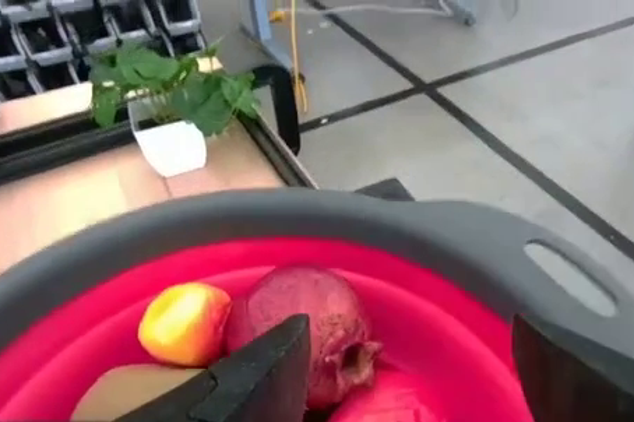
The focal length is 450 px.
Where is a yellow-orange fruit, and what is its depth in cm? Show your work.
Position in the image: (185, 322)
Endpoints: (172, 364), (193, 282)
Span in the image = sqrt((193 - 172)**2 + (364 - 282)**2) = 85 px
Physical span ~ 2.7 cm
Depth = focal length * physical span / span in the image = 450 * 2.7 / 85 = 14.3 cm
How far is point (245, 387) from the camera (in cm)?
6.8
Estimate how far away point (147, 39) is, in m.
2.033
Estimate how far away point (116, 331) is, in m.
0.159
